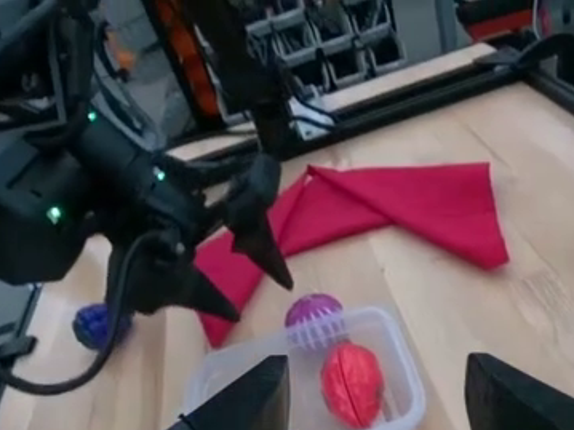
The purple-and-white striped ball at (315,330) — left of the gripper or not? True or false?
true
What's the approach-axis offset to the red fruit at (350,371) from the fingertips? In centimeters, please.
24.1 centimeters
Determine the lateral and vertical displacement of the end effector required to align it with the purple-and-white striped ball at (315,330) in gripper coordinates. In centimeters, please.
2.0 centimeters left, 13.0 centimeters down
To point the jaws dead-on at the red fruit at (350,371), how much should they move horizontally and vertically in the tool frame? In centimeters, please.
0.7 centimeters right, 14.0 centimeters down
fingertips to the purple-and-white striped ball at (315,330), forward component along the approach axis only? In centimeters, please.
29.3 centimeters
